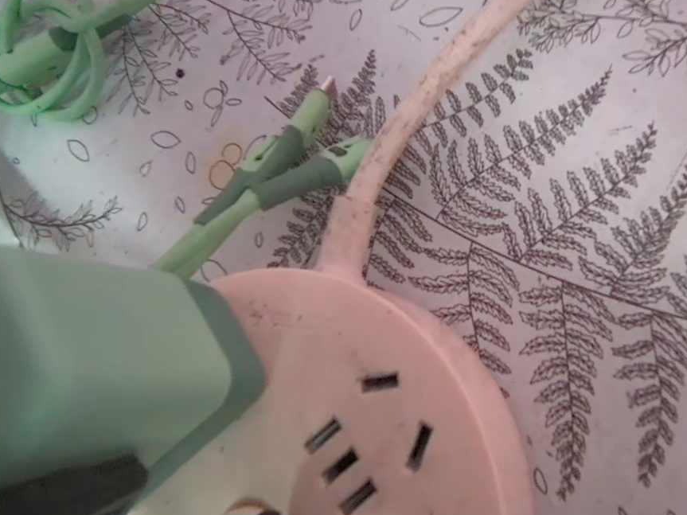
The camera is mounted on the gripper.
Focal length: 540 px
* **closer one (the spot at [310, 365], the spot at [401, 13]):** the spot at [310, 365]
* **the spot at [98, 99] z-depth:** 8 inches
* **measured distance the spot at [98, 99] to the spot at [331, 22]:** 3 inches
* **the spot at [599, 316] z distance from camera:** 4 inches
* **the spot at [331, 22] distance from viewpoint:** 7 inches
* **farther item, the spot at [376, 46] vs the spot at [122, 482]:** the spot at [376, 46]
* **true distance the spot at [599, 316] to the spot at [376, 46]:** 4 inches
